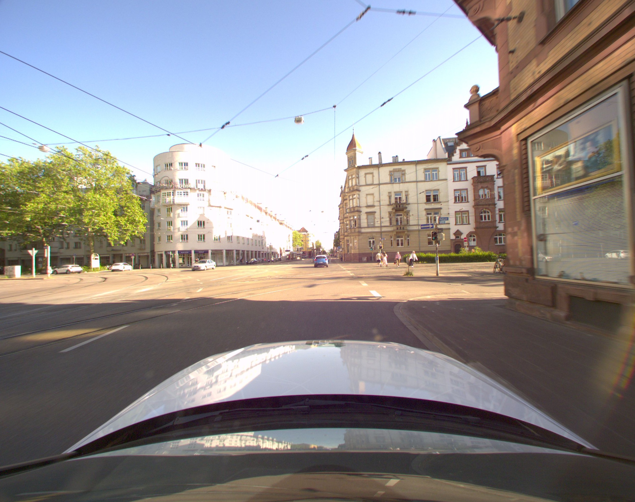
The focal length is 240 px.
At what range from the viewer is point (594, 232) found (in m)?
4.28

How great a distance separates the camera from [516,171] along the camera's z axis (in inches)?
221

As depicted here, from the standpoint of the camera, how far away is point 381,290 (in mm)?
9973

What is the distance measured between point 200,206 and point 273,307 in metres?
48.1

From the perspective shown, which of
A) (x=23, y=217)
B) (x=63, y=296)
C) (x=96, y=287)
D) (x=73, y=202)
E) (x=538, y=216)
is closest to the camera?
(x=538, y=216)

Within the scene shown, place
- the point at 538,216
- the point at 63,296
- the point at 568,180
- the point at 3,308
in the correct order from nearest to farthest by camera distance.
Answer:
the point at 568,180 → the point at 538,216 → the point at 3,308 → the point at 63,296

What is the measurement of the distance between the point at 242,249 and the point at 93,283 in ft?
130

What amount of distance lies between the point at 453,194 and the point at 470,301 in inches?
1615

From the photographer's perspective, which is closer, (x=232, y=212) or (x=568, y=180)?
(x=568, y=180)

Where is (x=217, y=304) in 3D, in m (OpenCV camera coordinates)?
(-3.39, 1.74, 7.70)

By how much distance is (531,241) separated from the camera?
5291mm

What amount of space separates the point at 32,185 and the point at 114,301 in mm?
49237

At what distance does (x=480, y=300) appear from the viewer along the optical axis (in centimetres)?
736

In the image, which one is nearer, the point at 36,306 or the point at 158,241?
the point at 36,306

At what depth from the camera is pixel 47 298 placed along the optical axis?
10376mm

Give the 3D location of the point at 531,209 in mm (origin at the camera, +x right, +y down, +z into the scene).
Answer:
(4641, -864, 5264)

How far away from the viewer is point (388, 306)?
694 cm

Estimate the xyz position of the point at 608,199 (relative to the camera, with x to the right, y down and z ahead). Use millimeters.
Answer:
(4861, -834, 4037)

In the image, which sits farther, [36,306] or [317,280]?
[317,280]

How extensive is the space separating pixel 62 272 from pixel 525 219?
57874mm

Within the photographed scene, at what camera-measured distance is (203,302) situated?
26.8ft

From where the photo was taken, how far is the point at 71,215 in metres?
36.2

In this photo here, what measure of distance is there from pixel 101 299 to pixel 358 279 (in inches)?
475
